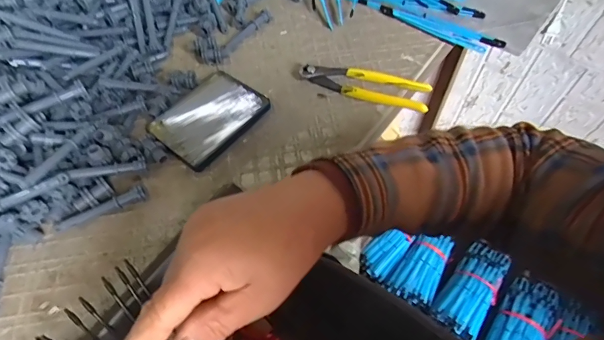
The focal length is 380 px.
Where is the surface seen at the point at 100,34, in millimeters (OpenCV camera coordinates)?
(-278, -187, 524)

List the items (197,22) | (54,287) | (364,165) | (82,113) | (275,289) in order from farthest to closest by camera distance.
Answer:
(197,22) > (82,113) > (54,287) > (364,165) > (275,289)

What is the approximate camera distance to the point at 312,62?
52.3cm

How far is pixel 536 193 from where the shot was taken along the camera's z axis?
0.26 m

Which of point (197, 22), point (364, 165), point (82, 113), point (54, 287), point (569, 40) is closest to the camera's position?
point (364, 165)

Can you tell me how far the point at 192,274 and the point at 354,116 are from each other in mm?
322

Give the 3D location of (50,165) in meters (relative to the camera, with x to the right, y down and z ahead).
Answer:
(-0.261, -0.005, 0.395)

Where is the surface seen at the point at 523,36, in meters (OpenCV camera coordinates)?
(0.312, -0.187, 0.535)

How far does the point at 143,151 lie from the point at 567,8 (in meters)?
0.67

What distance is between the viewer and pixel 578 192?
24.9 centimetres

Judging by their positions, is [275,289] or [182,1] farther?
[182,1]

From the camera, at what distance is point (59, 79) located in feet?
1.50

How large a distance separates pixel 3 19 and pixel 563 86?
87.3 cm

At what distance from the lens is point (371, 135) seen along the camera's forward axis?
18.07 inches

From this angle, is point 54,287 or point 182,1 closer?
point 54,287

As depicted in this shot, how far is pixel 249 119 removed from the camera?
18.26 inches

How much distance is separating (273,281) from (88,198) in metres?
0.28

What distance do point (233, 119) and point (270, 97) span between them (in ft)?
0.19

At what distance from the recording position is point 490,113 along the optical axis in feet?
2.74

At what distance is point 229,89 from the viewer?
1.593 ft

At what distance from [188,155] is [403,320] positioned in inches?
13.42

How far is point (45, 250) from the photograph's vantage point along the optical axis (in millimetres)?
382

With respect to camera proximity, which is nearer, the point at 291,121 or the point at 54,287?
the point at 54,287
